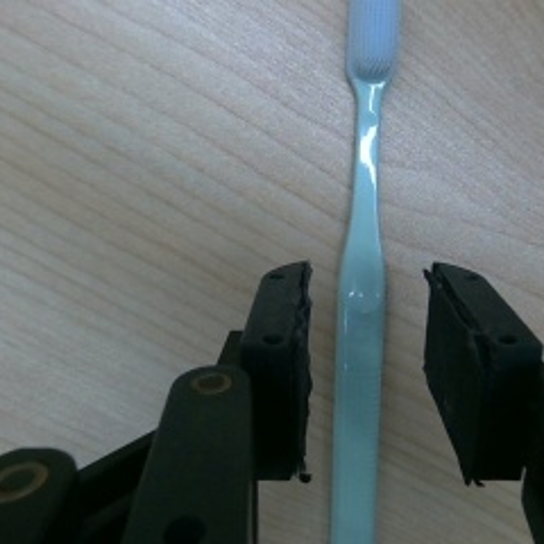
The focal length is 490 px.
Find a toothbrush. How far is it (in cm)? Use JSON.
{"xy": [357, 270], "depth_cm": 13.2}
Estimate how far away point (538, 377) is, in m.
0.073
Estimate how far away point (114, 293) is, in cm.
13.4
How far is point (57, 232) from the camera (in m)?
0.131
